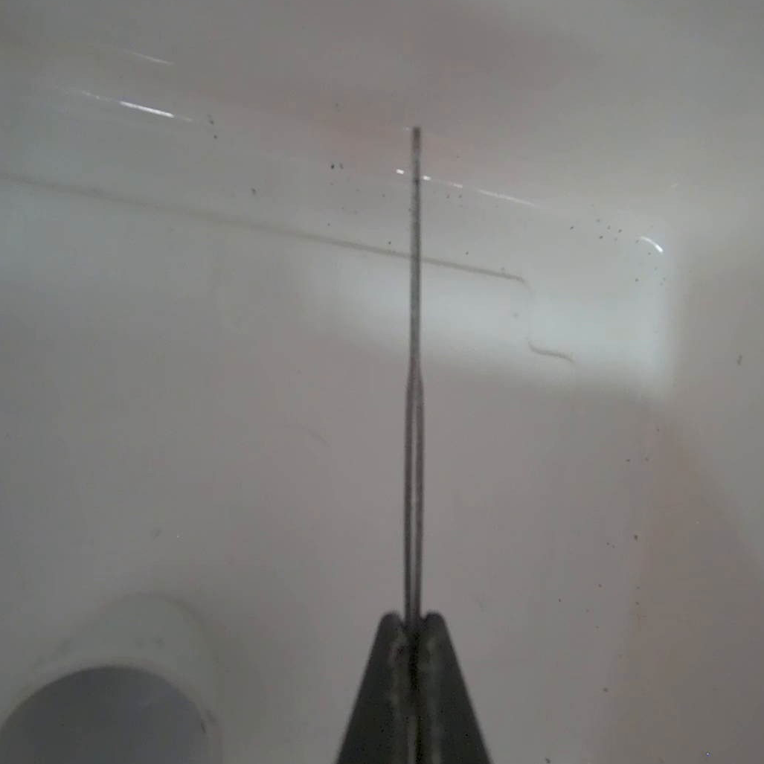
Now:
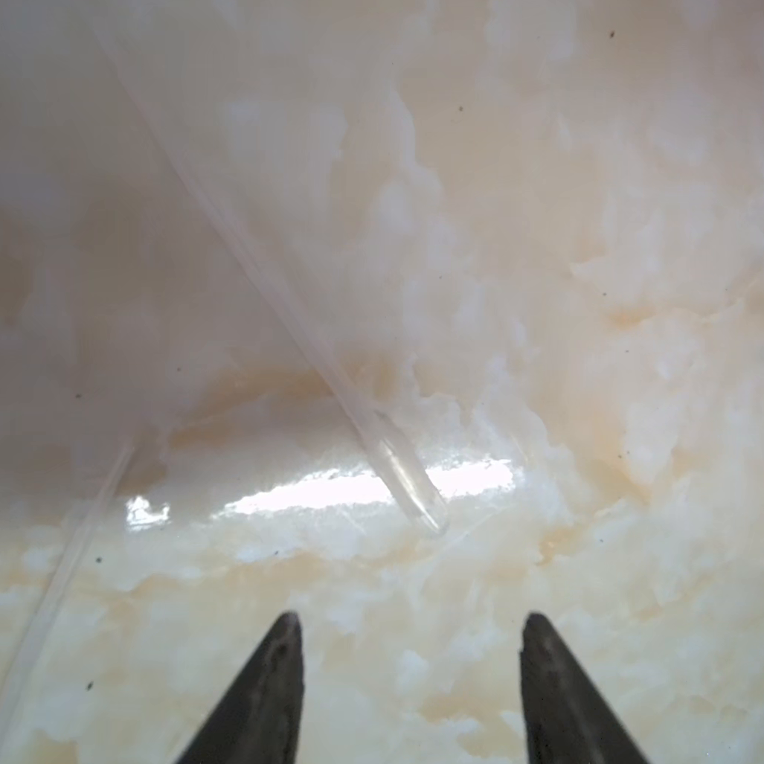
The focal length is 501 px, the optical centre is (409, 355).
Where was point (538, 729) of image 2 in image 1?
on the gripper
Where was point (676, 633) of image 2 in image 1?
out of view
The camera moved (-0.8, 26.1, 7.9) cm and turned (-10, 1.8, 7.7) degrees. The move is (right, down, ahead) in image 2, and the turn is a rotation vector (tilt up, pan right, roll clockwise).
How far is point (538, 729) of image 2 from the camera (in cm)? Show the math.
Same point in image 1: it moves with the camera, so can't triangulate
Estimated depth ≈ 8.2 cm
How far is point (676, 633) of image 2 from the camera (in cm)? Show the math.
Same point in image 1: out of view, so can't triangulate
Estimated depth ≈ 19.8 cm
